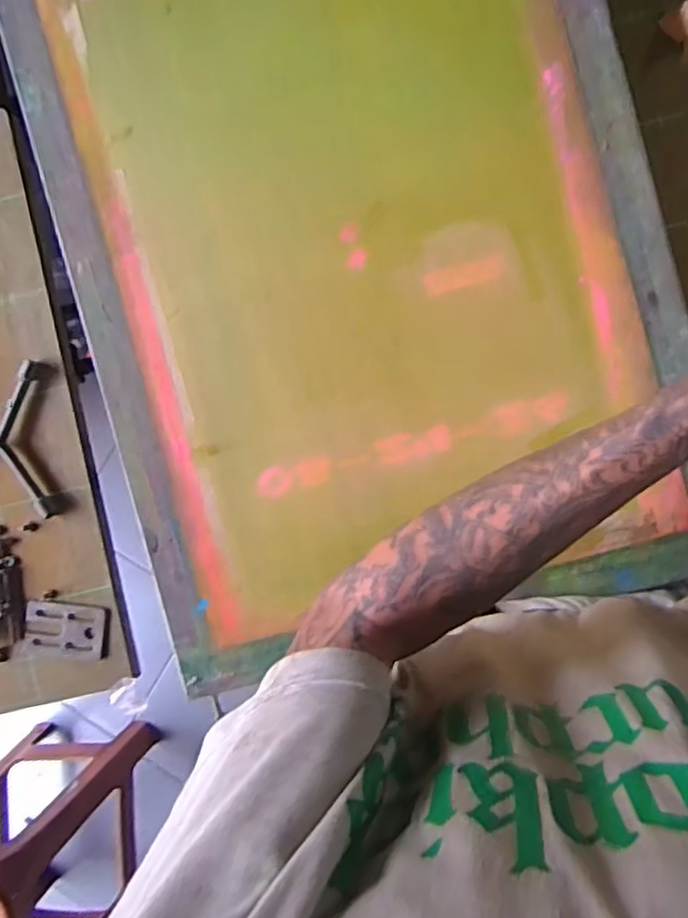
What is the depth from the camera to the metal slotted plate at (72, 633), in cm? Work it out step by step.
Opposite edges: (24, 624), (109, 634)
Real size across the view ~ 8.5 cm
Size in the image = sqrt((109 - 24)**2 + (634 - 624)**2) = 86 px
Focal length ~ 620 px
Distance = focal length * real size / size in the image = 620 * 8.5 / 86 = 61.3 cm
